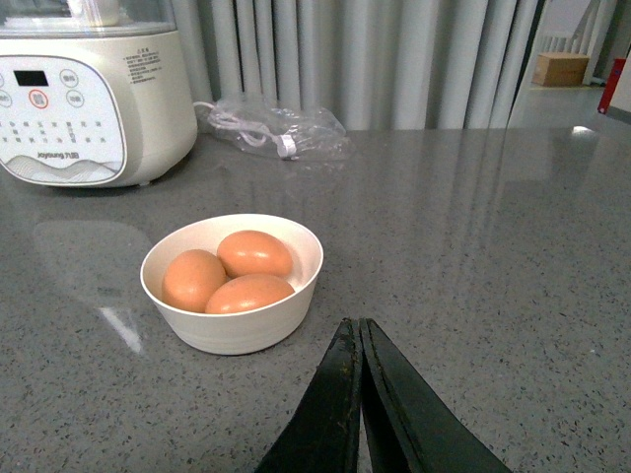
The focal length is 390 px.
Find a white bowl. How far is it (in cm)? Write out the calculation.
Pixel: (244, 332)
Opposite edges: (142, 284), (315, 284)
Span in pixels = 315 - 142 = 173 px
Real span: about 10.7 cm
Depth = focal length * real span / span in pixels = 390 * 10.7 / 173 = 24.1 cm
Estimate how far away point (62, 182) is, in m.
0.43
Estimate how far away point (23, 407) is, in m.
0.22
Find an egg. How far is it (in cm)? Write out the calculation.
Pixel: (250, 291)
Opposite edges: (209, 299), (290, 285)
Span in pixels = sqrt((290 - 209)^2 + (299 - 285)^2) = 82 px
Real span: about 5.0 cm
Depth = focal length * real span / span in pixels = 390 * 5.0 / 82 = 23.8 cm
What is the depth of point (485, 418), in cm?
21.0
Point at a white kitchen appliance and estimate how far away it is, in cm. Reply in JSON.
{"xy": [97, 112], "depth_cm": 39.3}
